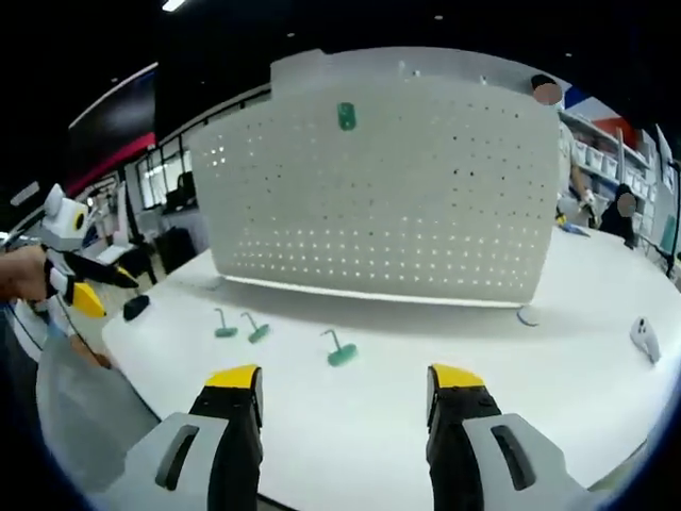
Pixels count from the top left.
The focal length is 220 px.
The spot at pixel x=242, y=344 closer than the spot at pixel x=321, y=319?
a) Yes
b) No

a

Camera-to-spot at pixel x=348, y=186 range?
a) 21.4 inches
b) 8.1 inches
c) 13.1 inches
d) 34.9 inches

c

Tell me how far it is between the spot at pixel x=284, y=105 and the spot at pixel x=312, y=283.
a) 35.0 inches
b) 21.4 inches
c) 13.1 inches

c

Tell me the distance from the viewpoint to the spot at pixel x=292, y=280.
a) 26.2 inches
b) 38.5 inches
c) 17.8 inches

c

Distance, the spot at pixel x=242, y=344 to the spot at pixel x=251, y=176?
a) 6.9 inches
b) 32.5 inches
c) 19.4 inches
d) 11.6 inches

d

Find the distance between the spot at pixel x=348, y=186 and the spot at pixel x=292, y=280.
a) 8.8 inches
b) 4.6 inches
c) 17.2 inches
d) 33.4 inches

a

